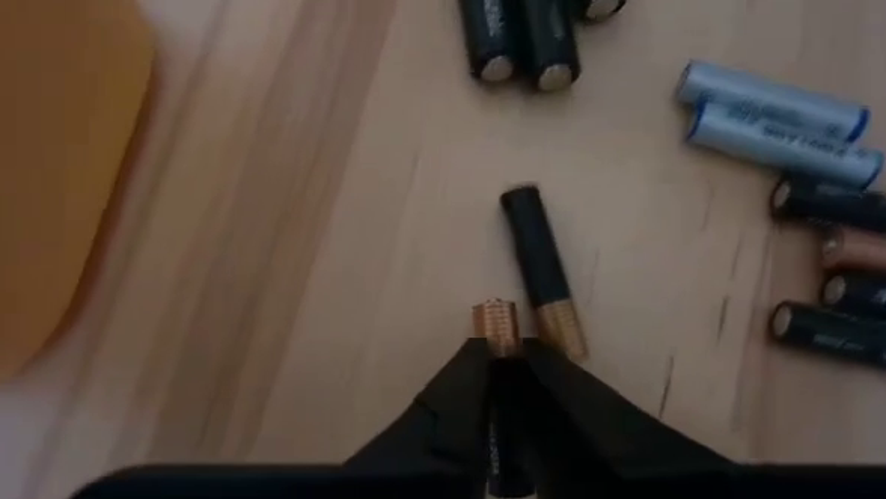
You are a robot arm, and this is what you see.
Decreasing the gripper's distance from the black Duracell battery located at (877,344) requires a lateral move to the right.
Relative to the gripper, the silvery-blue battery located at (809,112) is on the right.
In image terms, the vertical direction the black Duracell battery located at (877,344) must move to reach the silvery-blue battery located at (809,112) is up.
